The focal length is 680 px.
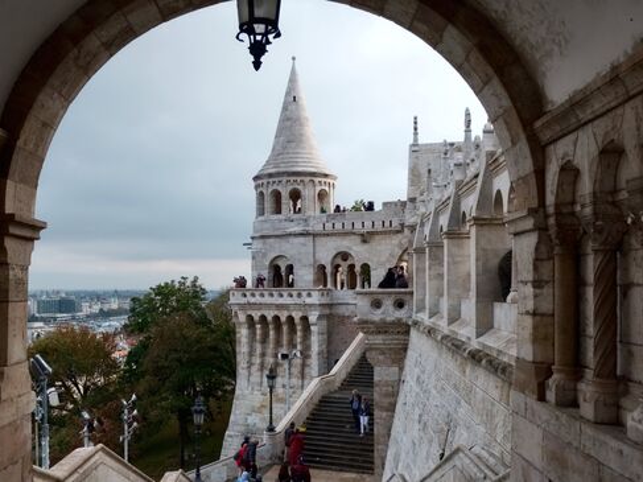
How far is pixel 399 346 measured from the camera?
18.1 m

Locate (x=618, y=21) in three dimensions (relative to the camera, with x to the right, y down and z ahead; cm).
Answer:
(160, -118, 375)

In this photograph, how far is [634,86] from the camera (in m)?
3.61

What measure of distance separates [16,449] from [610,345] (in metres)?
4.19

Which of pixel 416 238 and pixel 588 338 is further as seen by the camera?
pixel 416 238

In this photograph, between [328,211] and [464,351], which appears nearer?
[464,351]

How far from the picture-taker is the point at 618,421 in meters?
3.97

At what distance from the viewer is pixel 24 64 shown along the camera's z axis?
4878mm

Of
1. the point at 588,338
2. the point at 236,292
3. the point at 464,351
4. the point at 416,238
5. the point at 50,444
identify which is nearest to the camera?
the point at 588,338

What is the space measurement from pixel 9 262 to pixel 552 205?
3849 mm

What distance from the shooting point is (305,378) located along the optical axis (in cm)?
3231

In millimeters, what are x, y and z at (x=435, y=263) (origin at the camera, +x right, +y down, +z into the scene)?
(2368, 470, 14329)

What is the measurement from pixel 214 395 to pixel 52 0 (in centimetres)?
3222

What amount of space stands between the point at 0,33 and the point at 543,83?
3.75 metres

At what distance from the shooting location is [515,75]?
500 centimetres

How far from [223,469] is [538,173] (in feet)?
52.8

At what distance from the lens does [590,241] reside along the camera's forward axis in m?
4.23

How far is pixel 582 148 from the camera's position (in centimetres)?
431

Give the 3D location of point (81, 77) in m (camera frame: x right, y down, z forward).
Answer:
(-1.87, -1.27, 5.21)

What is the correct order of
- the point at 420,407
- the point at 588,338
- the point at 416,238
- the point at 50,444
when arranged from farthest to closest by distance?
the point at 50,444 > the point at 416,238 > the point at 420,407 > the point at 588,338

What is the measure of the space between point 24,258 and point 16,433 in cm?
132

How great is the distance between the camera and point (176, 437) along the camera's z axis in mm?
36657

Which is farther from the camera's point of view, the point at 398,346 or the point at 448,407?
the point at 398,346
